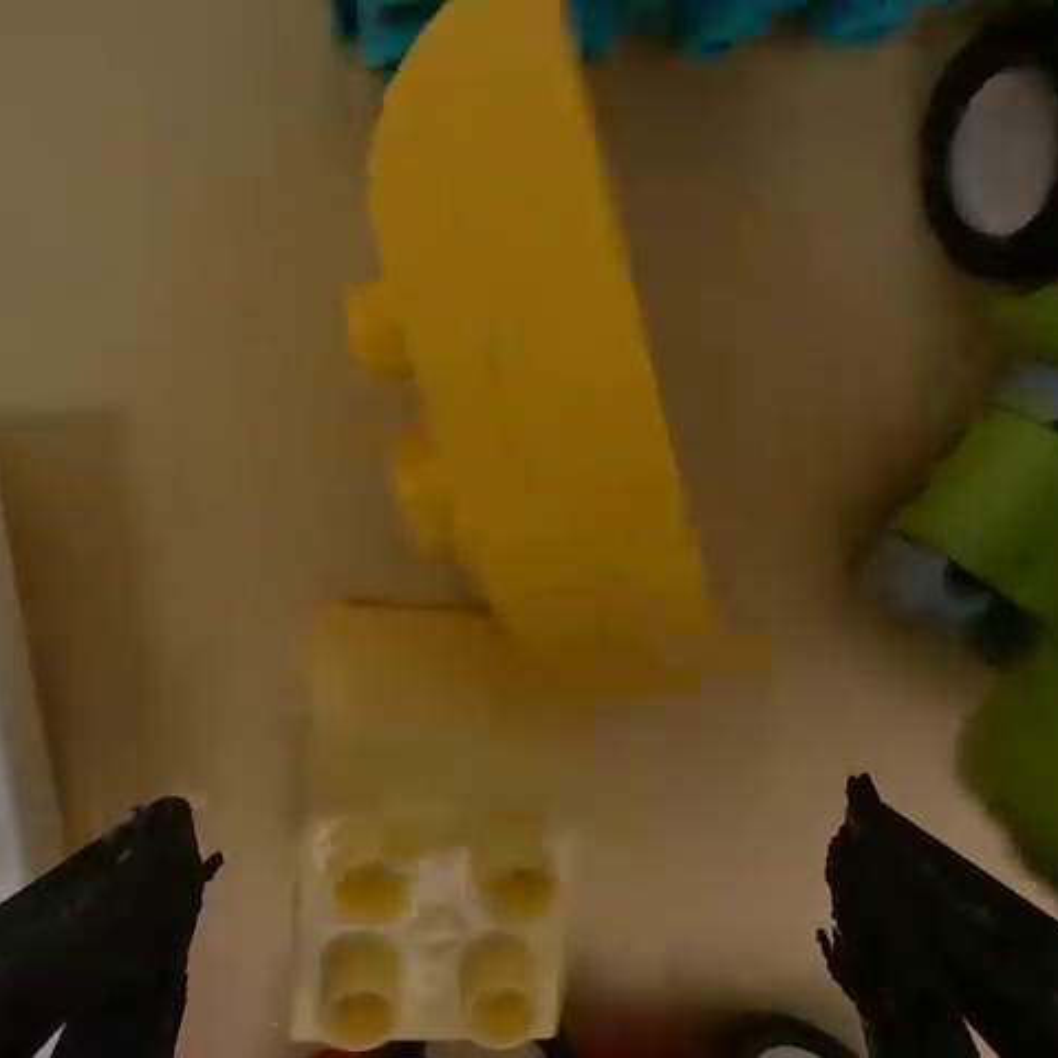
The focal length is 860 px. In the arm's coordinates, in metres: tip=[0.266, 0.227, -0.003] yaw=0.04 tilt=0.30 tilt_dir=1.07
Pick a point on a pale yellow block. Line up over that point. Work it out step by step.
Pale yellow block: at (430, 937)
Going straight down, the gripper lands at: (488, 765)
Offset right in the picture ≈ -0.009 m
Offset up in the picture ≈ -0.019 m
Picture right, in the arm's axes = (cos(yaw), sin(yaw)) = (cos(0.04), sin(0.04)) = (0.999, 0.040)
Picture up, in the arm's axes = (-sin(yaw), cos(yaw)) = (-0.040, 0.999)
Move = offset right · picture right + offset up · picture up = -0.009 · (0.999, 0.040) + (-0.019) · (-0.040, 0.999) = (-0.008, -0.019) m
Goal = tip + move = (0.266, 0.227) + (-0.008, -0.019) = (0.258, 0.208) m
Distance to move = √((-0.008)² + (-0.019)²) = 0.021 m
Lined up to begin with (within 0.02 m)? 0.021 ≥ 0.02, so no
